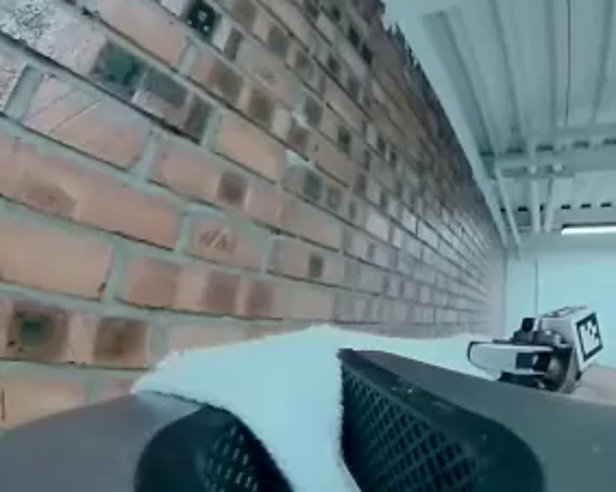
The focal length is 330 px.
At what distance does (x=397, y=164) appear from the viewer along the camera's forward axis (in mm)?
795

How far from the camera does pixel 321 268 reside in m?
0.540

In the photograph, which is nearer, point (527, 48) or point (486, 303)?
point (527, 48)

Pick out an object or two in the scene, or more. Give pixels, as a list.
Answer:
- cloth (281,412)

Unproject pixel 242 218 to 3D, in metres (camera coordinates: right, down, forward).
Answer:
(-0.081, -0.033, 0.404)

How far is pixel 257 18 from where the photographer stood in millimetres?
394

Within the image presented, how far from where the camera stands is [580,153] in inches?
70.67

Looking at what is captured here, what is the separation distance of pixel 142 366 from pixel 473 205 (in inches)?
70.11

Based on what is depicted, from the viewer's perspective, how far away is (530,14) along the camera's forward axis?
1057mm

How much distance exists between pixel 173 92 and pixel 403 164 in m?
0.660

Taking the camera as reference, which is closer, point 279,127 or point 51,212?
point 51,212

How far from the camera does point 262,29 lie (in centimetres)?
40.2

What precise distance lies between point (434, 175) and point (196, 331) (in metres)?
0.961

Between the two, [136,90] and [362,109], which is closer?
[136,90]

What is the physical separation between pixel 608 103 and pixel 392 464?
2443 millimetres

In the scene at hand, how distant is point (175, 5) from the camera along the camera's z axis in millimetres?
294

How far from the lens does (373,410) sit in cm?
9.3

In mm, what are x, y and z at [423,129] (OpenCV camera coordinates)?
(375, -371, 977)
